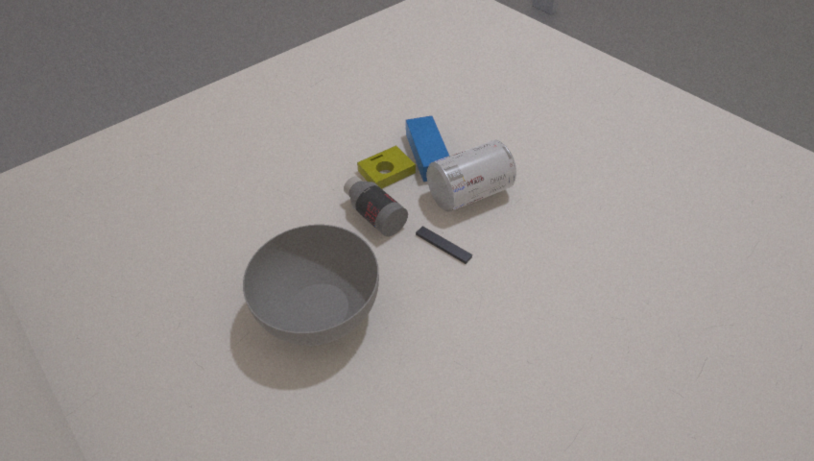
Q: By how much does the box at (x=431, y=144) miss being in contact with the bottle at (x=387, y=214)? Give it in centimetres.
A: 7.5
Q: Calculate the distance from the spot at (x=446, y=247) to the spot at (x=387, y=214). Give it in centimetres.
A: 9.2
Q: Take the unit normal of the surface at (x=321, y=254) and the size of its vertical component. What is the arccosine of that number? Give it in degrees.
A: 55
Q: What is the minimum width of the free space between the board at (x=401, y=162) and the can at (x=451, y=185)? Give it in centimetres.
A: 4.3
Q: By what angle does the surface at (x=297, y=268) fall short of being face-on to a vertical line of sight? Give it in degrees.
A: 45
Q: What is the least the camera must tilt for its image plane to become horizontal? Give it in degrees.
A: 41
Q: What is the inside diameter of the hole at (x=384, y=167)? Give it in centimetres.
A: 2.7
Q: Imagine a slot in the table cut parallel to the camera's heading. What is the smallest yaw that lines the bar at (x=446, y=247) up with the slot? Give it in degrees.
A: 51
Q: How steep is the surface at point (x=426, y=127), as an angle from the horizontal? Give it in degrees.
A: 0
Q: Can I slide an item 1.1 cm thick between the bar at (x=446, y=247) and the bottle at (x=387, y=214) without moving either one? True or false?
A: True.
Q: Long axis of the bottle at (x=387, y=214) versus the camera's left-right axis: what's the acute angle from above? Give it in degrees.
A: 49
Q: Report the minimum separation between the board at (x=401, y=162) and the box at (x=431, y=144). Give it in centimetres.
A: 0.6
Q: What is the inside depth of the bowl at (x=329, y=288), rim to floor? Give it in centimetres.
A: 6.9
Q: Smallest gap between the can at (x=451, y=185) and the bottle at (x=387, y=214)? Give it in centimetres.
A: 5.5
